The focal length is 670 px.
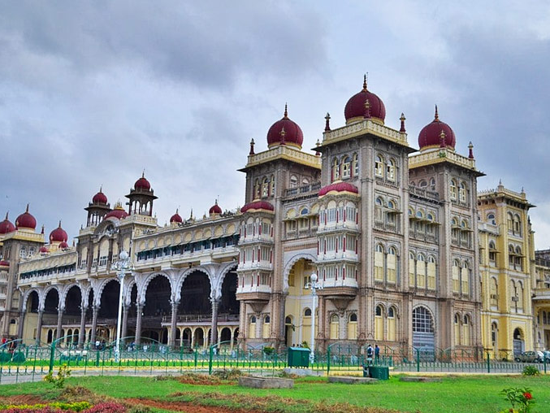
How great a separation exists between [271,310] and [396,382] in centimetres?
2696

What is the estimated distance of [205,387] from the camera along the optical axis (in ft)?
75.8

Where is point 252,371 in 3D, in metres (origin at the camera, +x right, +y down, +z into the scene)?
(-1.08, 7.84, 31.89)

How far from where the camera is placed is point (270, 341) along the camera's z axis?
52624 millimetres

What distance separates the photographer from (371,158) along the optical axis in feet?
164

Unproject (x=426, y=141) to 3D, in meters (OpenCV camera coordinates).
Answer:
(13.22, -5.65, 58.90)

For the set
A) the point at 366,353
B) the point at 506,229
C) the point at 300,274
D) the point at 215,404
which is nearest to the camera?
the point at 215,404

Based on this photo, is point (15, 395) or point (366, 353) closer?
point (15, 395)

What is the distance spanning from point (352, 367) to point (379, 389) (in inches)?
629

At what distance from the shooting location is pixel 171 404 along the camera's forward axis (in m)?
18.2

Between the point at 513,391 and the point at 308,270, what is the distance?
130 ft

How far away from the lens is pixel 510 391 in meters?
14.8

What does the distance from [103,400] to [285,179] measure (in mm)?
39716

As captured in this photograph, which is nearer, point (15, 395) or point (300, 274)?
point (15, 395)

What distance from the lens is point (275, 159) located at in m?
56.1

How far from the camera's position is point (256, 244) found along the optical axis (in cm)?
5365

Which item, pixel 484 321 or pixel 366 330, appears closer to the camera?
pixel 366 330

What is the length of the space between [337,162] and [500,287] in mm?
23728

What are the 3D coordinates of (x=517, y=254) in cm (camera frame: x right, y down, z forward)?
(2410, 480, 6685)

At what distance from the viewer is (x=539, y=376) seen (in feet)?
110

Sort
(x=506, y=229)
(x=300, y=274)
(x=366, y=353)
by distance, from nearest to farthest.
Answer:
(x=366, y=353), (x=300, y=274), (x=506, y=229)

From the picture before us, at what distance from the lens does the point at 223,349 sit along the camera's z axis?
56107mm

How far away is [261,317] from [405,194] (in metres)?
15.1
